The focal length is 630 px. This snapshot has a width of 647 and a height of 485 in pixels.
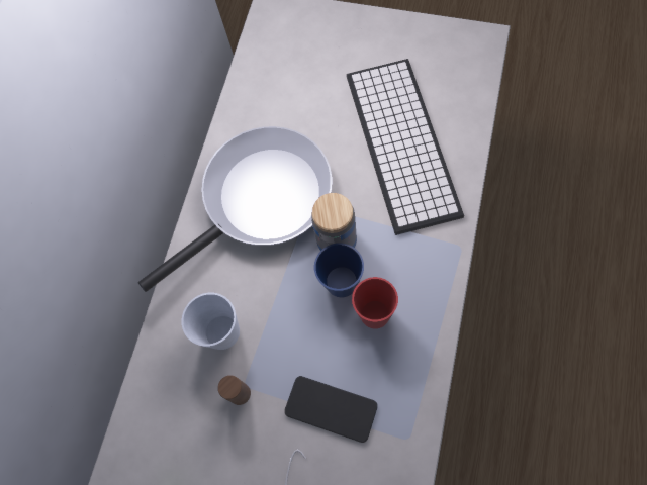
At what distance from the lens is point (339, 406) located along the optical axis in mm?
1046

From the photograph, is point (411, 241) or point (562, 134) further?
point (562, 134)

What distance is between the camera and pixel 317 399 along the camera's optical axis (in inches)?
41.46

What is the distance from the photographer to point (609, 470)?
1.838m

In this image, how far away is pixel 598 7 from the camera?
2.413 m

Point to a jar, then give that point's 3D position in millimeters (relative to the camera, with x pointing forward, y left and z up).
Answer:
[334, 220], at (1028, -17, 35)

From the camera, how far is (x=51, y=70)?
928 millimetres

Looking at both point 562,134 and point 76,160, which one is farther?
point 562,134

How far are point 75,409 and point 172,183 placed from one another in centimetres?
51.9

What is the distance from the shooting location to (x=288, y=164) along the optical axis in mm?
1218

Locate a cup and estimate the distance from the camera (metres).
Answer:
[210, 321], 1.120 metres

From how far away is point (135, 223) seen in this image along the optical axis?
1.292 m

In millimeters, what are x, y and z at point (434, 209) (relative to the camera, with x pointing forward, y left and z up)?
(1147, -202, 60)

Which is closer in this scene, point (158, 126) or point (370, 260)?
point (370, 260)

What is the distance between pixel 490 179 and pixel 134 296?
133.7 centimetres

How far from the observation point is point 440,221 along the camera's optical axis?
1143 millimetres

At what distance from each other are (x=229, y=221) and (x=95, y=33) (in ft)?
1.270

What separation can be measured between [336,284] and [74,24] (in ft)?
1.931

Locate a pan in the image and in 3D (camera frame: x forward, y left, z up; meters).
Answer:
(257, 192), at (1.202, 0.125, 0.095)

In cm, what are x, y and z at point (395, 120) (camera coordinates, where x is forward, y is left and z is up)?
(122.2, -14.0, 23.6)
